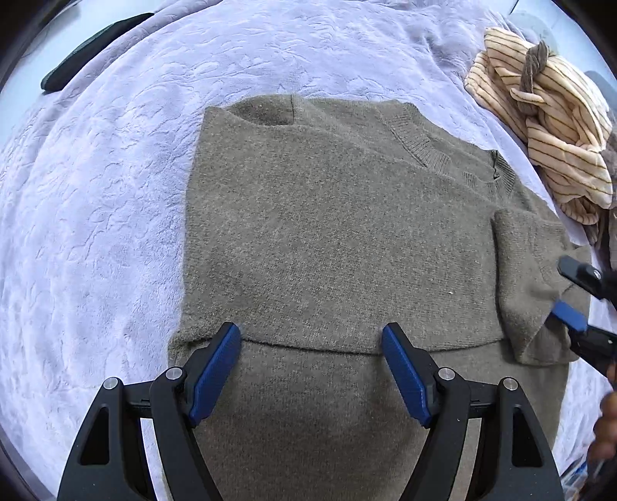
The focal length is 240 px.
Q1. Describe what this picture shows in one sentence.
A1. A partly folded grey-green knit garment lies on a pale lilac plush fabric, with black gripper fingers with blue pads reaching in at the bottom, another similar gripper at the right, and a striped cloth bundle in the upper right corner.

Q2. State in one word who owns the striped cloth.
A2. Unknown

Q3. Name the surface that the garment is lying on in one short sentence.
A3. It is lying on a soft, pale lilac plush fabric.

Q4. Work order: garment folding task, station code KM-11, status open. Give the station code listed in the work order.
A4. Station code KM-11

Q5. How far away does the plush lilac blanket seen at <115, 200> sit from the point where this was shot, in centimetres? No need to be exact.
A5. 13 centimeters from the camera.

